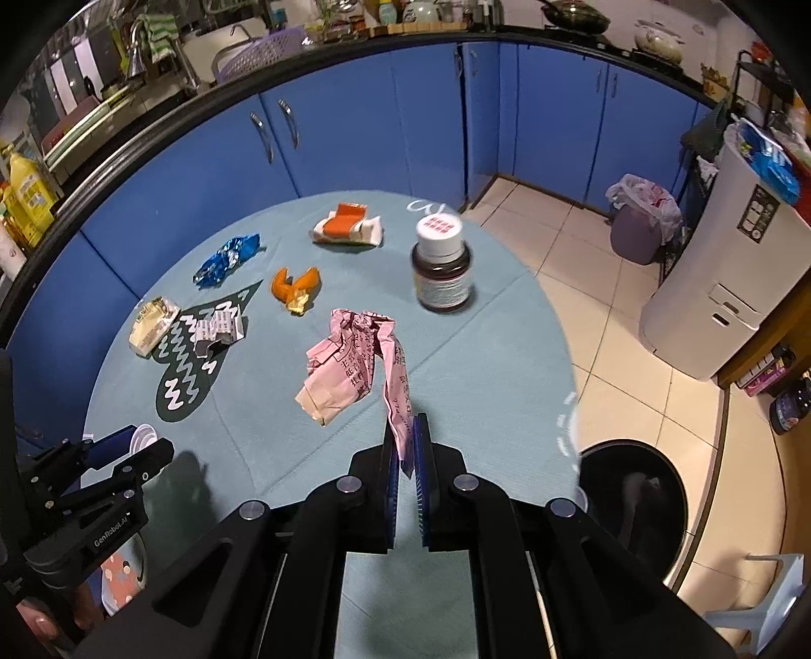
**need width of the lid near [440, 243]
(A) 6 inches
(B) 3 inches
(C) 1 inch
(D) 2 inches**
C

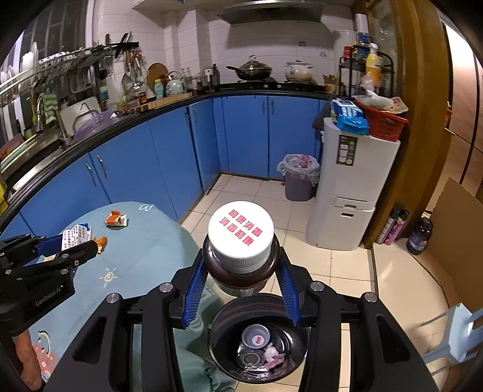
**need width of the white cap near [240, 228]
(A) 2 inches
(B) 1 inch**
B

